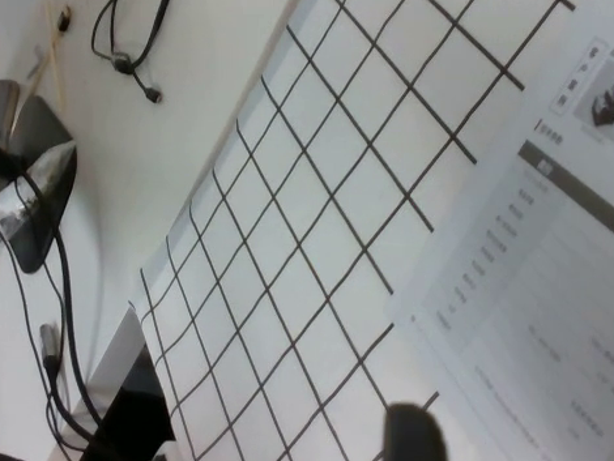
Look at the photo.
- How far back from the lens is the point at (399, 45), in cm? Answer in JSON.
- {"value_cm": 47.0}
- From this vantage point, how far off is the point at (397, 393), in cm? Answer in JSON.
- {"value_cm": 40.4}
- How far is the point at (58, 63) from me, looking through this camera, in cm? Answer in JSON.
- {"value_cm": 91.0}
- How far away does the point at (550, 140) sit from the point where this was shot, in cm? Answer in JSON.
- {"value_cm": 36.1}
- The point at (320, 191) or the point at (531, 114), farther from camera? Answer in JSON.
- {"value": "point at (320, 191)"}
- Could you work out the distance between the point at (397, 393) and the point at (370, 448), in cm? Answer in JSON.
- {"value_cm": 3.4}
